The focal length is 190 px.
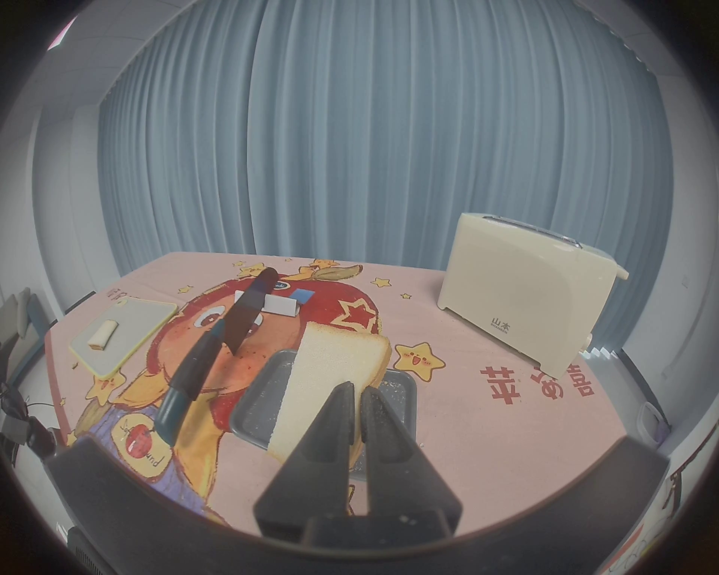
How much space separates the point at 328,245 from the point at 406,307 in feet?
2.577

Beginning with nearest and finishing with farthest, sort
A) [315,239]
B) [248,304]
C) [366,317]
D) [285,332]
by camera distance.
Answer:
[248,304], [285,332], [366,317], [315,239]

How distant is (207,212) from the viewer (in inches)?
41.59

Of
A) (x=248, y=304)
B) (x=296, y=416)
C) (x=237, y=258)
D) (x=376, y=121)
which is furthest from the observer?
(x=376, y=121)

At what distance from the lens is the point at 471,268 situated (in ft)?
0.835

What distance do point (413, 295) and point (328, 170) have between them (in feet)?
2.559

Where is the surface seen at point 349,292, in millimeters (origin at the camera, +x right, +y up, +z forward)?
(-20, -9, 364)

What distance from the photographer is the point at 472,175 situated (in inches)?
29.18

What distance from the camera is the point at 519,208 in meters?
0.754

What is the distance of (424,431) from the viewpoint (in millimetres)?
146

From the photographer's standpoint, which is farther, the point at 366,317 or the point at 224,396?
the point at 366,317

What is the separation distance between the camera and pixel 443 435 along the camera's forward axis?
141mm

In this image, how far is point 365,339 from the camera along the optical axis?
0.345ft

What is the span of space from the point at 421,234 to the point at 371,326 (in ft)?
2.542

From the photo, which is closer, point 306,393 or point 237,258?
point 306,393

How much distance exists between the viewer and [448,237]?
2.919 ft

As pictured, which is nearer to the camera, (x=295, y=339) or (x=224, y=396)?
(x=224, y=396)

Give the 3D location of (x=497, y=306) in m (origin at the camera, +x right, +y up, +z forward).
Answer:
(0.184, -0.025, 0.231)

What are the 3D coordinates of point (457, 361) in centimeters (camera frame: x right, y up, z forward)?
(12.0, -9.1, 21.8)

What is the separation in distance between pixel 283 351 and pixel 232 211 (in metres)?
1.171

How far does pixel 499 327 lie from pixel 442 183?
784 millimetres

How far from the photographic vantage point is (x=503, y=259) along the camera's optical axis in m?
0.212

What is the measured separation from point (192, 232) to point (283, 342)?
1.533m
